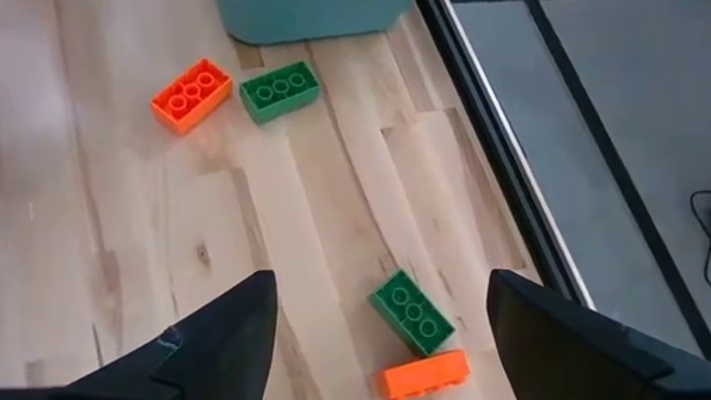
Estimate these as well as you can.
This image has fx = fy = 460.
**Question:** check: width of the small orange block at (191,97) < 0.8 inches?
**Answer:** no

